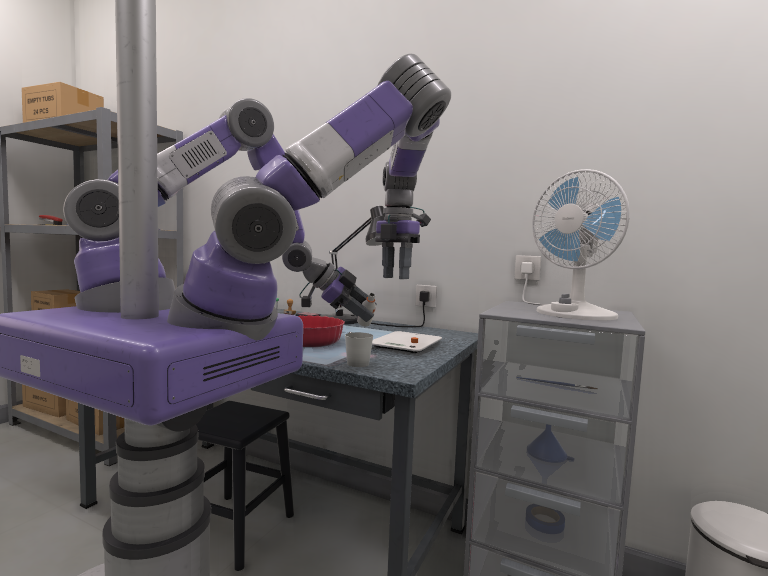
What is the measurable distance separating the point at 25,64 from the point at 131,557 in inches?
111.89

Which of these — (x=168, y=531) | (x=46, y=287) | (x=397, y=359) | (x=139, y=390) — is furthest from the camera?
(x=46, y=287)

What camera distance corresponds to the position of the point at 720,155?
123.1cm

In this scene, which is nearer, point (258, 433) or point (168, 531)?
point (168, 531)

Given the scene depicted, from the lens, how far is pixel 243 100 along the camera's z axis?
0.847 m

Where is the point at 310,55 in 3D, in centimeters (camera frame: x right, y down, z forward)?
(-31.5, -99.7, 182.2)

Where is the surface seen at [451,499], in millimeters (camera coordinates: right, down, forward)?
(234, 734, 1474)

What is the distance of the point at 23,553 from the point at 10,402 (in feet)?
4.192

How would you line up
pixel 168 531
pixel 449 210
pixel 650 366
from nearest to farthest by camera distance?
1. pixel 168 531
2. pixel 650 366
3. pixel 449 210

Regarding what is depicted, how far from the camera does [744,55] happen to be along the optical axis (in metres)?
1.193

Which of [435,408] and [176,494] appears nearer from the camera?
[176,494]

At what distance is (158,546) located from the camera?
65.6cm

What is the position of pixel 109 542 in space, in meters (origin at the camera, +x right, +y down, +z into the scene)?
(-0.426, 0.395, 0.660)

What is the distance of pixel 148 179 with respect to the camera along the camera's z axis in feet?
2.089

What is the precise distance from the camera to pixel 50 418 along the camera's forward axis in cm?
221.1

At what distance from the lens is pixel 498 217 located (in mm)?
1519

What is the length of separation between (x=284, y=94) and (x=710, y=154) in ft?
5.296

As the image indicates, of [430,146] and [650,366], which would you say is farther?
[430,146]

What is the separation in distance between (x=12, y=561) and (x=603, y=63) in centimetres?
246.8

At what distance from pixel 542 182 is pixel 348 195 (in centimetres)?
76.8

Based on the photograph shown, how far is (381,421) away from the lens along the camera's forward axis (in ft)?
5.855

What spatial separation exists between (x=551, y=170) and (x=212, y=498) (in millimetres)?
1814

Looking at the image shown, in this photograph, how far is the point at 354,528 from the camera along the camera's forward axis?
159.1 cm
